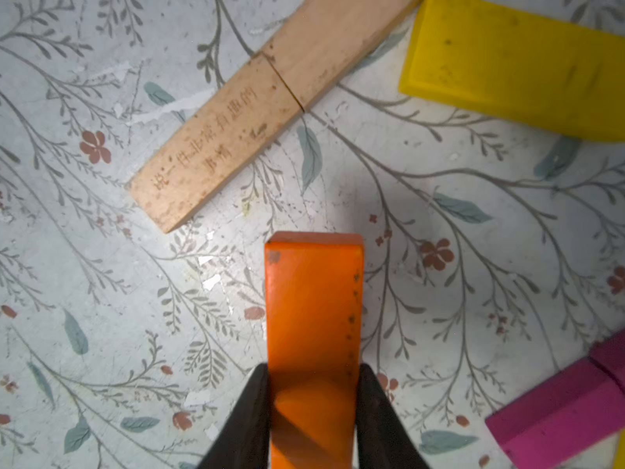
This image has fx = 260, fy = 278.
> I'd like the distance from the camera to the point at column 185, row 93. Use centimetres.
Approximately 11.3 centimetres.
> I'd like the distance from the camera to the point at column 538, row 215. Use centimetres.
Approximately 11.9 centimetres.
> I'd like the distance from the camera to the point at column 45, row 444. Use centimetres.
Approximately 16.6 centimetres.
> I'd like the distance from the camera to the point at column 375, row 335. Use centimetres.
Approximately 13.7 centimetres.
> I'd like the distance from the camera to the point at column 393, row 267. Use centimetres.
Approximately 12.8 centimetres.
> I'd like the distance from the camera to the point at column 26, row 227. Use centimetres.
Approximately 13.2 centimetres.
